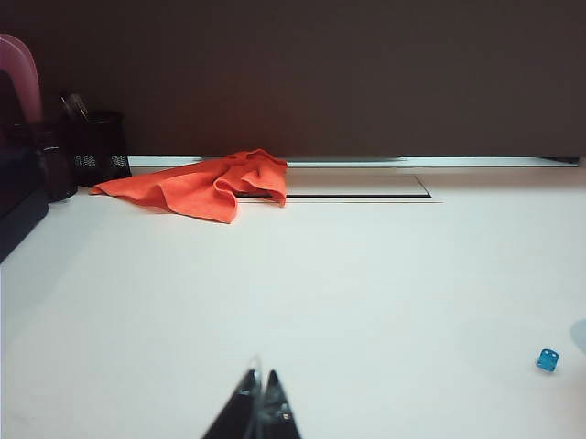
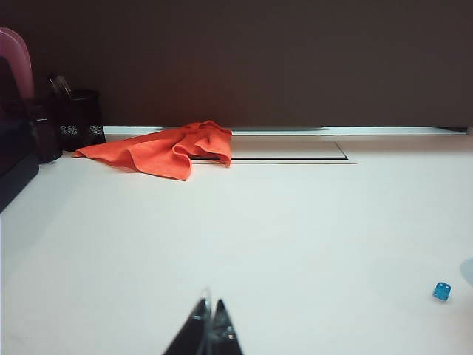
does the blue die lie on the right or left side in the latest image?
right

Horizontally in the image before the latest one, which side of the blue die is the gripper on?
left

